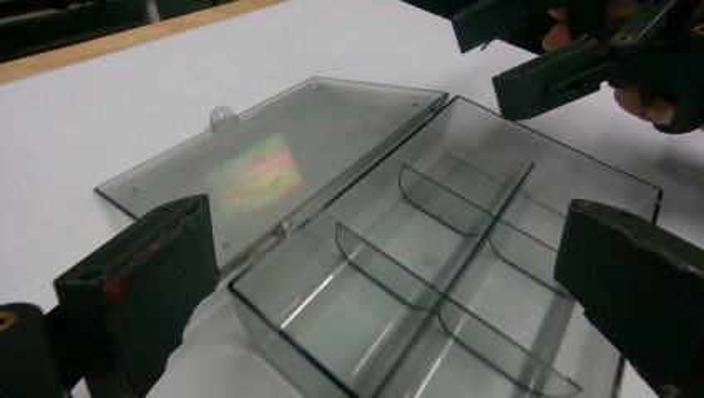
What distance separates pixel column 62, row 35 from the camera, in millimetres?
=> About 1585 millimetres.
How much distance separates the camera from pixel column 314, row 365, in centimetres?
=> About 11.1 centimetres.
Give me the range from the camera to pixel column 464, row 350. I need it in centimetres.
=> About 16.3 centimetres.
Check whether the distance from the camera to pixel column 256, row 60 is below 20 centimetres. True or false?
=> False.
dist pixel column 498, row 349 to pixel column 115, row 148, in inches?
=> About 9.8 inches.
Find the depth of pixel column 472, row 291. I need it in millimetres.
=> About 185 millimetres.
